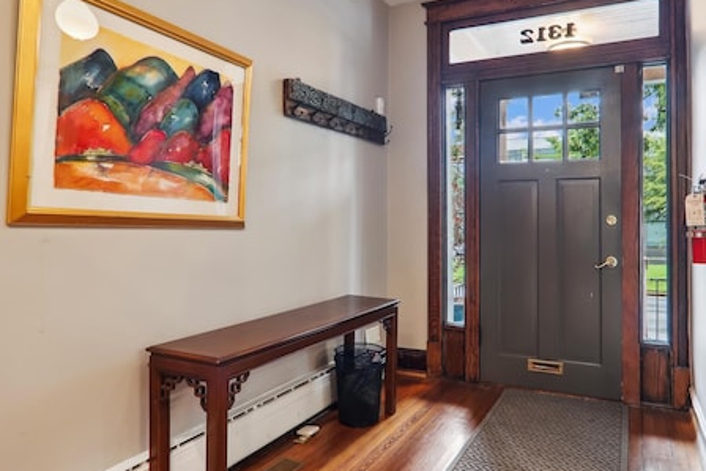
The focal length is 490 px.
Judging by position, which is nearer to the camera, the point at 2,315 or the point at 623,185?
the point at 2,315

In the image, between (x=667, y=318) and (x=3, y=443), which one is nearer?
(x=3, y=443)

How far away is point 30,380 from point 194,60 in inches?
54.0

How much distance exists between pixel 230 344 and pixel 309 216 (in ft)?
3.67

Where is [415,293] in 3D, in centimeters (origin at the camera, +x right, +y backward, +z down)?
(50, -383, 45)

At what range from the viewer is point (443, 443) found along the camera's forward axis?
2.64 meters

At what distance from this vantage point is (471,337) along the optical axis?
3618 millimetres

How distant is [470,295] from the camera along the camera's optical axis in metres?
3.63

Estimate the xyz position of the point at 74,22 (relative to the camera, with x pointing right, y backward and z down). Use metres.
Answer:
(-0.94, -1.74, -0.72)

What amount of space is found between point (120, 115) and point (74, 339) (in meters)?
0.82

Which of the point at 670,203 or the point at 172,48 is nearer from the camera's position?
the point at 172,48

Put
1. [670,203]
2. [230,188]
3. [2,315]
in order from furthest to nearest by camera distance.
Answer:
[670,203] > [230,188] > [2,315]

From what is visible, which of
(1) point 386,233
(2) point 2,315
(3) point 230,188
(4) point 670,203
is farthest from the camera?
(1) point 386,233

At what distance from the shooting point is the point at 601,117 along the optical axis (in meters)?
3.18

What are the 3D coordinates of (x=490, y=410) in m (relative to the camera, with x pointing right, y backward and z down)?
(0.88, -3.08, 1.11)

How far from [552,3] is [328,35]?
62.7 inches

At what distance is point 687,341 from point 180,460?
2.98 m

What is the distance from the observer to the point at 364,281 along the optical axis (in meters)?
3.59

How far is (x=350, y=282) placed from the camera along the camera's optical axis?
3.41 m

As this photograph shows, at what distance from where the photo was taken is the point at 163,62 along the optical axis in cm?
205

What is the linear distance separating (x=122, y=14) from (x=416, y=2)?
99.9 inches

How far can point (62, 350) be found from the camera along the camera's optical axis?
1.76 meters

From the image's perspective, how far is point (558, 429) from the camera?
9.08ft
